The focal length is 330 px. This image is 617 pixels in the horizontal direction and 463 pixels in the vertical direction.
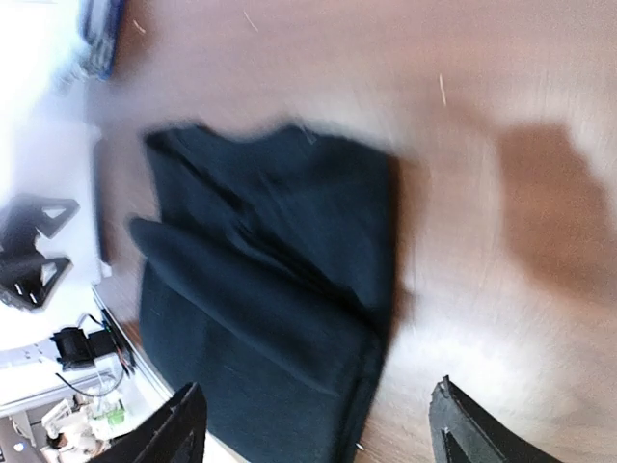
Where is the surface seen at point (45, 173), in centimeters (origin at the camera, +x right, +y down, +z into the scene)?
(-44.5, -9.4, 41.1)

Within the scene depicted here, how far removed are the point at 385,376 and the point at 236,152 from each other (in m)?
0.175

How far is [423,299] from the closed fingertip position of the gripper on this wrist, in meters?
0.082

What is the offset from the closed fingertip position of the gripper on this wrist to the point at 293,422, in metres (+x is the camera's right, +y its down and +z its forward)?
(-0.015, 0.072, 0.098)

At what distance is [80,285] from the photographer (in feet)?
1.598

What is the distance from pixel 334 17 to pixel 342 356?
0.601 ft

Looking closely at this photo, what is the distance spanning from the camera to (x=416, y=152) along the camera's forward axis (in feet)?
0.468

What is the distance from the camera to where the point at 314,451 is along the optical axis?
0.594ft

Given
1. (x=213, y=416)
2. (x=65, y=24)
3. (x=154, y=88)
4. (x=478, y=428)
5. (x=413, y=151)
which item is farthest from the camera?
(x=65, y=24)

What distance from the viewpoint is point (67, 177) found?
0.446 m

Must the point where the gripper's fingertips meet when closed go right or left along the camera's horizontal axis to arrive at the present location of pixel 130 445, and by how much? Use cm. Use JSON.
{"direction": "left", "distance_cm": 4.3}

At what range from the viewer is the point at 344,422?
0.578 ft

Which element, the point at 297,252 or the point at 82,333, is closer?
the point at 297,252

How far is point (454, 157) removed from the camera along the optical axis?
0.131 m

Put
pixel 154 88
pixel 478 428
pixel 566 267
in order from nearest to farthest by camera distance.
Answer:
1. pixel 478 428
2. pixel 566 267
3. pixel 154 88

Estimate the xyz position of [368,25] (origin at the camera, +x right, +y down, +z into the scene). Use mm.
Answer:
(29, -105, 145)

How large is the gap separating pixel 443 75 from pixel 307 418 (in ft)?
0.677

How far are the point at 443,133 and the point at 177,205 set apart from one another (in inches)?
8.91

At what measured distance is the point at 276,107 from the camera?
195mm

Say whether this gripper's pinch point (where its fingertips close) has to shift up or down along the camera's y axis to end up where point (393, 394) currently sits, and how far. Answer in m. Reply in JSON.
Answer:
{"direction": "down", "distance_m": 0.042}

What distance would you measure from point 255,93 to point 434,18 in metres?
0.126

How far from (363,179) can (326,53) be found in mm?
76

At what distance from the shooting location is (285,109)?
19.0 centimetres

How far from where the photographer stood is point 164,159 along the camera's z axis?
10.72 inches

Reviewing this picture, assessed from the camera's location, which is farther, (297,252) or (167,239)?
(167,239)

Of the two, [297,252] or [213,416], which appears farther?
[213,416]

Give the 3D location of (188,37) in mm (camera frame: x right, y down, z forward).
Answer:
(-116, -179, 253)
